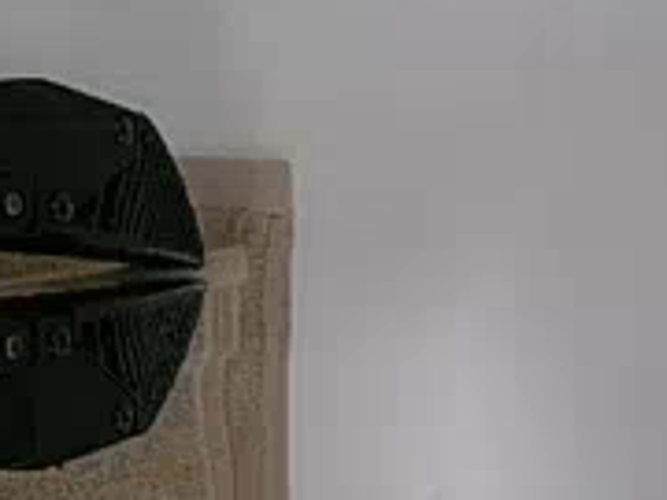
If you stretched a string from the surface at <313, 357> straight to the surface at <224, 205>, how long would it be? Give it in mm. That's roughly 64 millimetres.
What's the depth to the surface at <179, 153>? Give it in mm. 250 millimetres.
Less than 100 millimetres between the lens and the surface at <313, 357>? no
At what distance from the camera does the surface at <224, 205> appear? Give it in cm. The surface at <224, 205> sits about 26.0 centimetres away.
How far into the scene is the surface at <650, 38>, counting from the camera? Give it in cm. Maybe 32.7 centimetres.
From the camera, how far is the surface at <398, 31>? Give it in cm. 27.3 centimetres, roughly.
